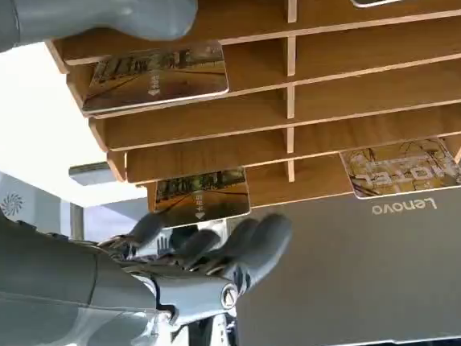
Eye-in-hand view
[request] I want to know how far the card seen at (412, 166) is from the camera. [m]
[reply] ~0.181 m.
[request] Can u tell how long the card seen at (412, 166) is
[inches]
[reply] ~2.1 in.
